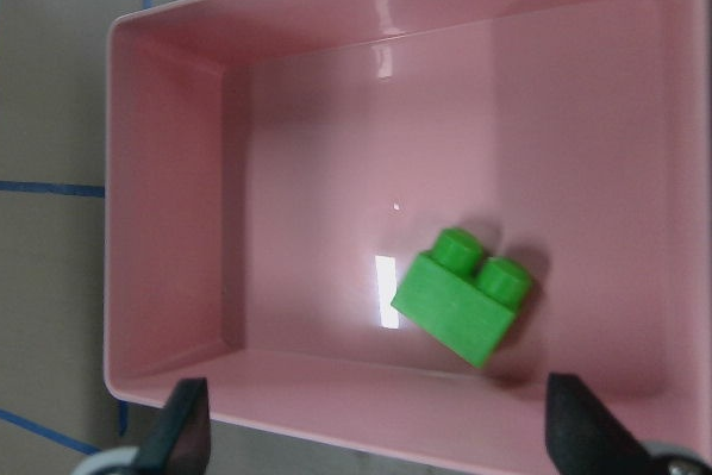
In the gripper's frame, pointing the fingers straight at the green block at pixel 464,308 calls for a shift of 6.2 cm to the right and 2.6 cm down.
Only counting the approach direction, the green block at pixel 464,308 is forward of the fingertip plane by 15.0 cm.
